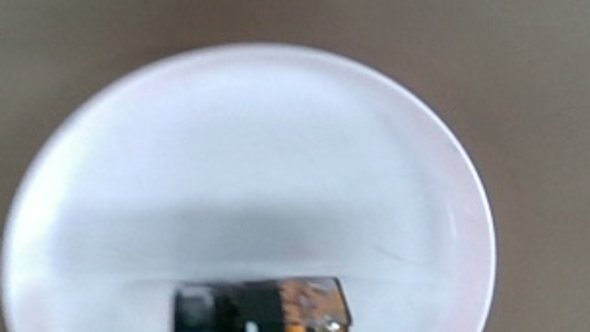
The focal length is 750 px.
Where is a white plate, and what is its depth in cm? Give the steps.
Position in the image: (231, 164)
Edges: (2, 265), (493, 265)
Apparent size = 493 - 2 = 491 px
True size ~ 18.5 cm
Depth = focal length * true size / apparent size = 750 * 18.5 / 491 = 28.3 cm
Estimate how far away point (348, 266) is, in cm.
30.1
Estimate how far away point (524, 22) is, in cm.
28.0
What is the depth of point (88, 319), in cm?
29.3
